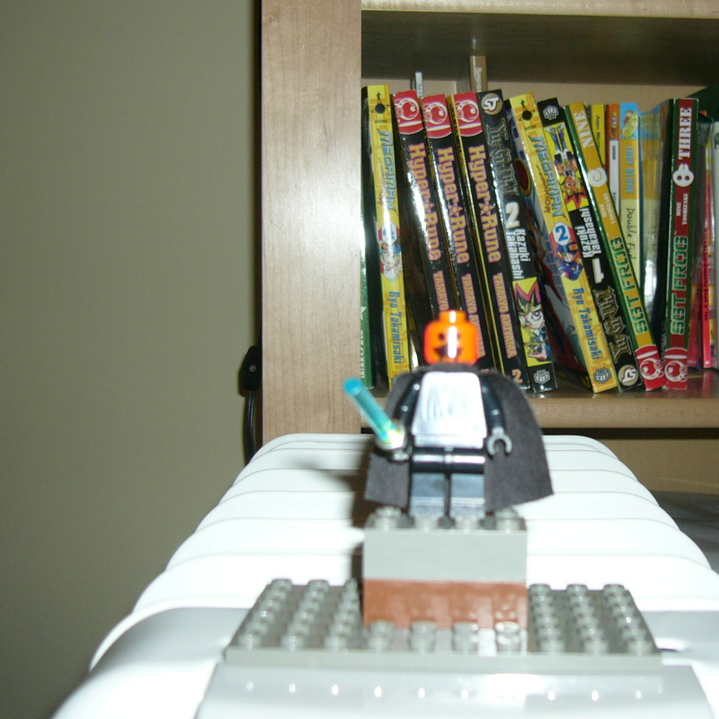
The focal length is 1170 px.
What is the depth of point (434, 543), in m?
0.231
